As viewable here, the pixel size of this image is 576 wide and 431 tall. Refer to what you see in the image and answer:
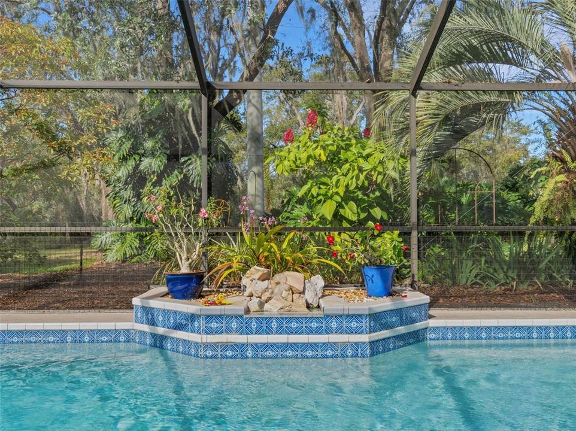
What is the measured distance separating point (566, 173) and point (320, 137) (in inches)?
114

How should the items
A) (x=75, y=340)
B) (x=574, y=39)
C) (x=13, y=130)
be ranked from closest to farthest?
(x=75, y=340), (x=574, y=39), (x=13, y=130)

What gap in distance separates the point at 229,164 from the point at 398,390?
4.80 meters

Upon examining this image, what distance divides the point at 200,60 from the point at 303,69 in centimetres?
529

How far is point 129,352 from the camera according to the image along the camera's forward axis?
4.43 meters

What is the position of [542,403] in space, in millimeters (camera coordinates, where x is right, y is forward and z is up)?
(1620, 3145, -1200)

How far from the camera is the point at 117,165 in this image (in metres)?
7.96

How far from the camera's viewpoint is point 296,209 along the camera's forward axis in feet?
23.8

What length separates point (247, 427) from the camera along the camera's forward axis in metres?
2.81

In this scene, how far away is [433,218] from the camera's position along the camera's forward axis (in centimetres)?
744

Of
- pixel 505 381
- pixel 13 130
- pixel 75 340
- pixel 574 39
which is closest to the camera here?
pixel 505 381

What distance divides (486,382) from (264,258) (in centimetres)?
239

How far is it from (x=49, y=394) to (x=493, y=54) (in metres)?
6.08

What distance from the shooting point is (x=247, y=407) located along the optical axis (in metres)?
3.11

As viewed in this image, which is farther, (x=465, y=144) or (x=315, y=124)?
(x=465, y=144)

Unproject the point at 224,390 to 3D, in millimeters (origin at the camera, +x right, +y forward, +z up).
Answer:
(-441, 3412, -1211)

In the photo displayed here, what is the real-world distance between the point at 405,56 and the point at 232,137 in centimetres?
286

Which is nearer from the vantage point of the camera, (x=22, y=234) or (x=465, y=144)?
(x=22, y=234)

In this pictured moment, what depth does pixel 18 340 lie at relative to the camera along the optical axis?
4.67 meters

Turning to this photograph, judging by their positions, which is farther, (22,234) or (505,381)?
(22,234)

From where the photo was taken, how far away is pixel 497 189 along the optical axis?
7883 millimetres

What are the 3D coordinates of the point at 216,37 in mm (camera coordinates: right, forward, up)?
(-1375, 9484, 3424)

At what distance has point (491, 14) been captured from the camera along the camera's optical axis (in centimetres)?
603
